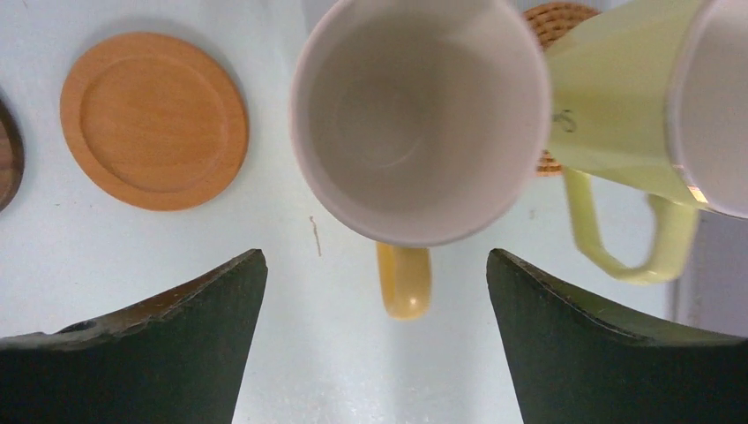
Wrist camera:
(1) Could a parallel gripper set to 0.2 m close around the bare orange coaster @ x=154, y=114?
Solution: yes
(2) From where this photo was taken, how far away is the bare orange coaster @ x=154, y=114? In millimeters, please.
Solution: The depth is 194 mm.
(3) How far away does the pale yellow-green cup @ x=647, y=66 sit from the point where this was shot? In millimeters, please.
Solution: It's about 120 mm away.
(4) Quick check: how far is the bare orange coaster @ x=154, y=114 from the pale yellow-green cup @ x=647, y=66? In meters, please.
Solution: I'd say 0.215 m.
